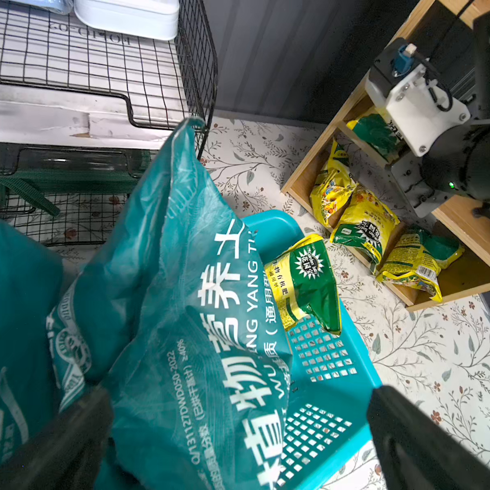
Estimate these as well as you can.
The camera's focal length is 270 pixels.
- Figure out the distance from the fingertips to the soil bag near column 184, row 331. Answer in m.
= 0.078
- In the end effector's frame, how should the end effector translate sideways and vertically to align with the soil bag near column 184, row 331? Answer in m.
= 0.031 to the left / 0.031 down
